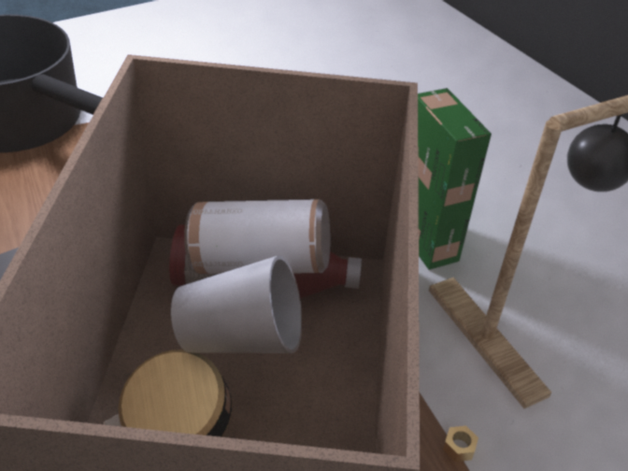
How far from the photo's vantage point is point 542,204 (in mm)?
895

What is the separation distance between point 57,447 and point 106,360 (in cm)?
28.1

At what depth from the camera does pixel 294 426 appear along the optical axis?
0.65 metres

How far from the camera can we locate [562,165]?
3.126 feet

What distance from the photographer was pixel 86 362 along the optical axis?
24.72 inches

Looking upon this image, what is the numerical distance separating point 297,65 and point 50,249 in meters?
0.65

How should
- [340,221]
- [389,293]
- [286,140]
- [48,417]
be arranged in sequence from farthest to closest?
1. [340,221]
2. [286,140]
3. [389,293]
4. [48,417]

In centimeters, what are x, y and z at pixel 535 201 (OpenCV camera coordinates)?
(18.0, -2.8, 60.3)

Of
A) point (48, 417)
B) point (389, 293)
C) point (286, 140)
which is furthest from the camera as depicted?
point (286, 140)

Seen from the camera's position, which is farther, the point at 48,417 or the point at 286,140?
the point at 286,140

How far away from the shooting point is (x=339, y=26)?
1194 mm

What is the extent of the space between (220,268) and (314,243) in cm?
9.2

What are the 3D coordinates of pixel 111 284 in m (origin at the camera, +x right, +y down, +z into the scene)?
(-0.180, 0.044, 0.675)

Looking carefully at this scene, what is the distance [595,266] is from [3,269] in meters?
0.61

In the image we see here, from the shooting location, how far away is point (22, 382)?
0.50 m

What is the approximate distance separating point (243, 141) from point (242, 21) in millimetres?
533

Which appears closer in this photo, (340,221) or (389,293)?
(389,293)

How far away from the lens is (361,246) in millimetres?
797

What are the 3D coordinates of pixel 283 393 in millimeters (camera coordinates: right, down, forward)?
(-27, 143, 676)

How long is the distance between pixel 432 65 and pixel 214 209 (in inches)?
22.49

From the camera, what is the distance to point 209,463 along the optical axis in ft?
1.32

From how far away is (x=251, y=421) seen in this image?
654 millimetres
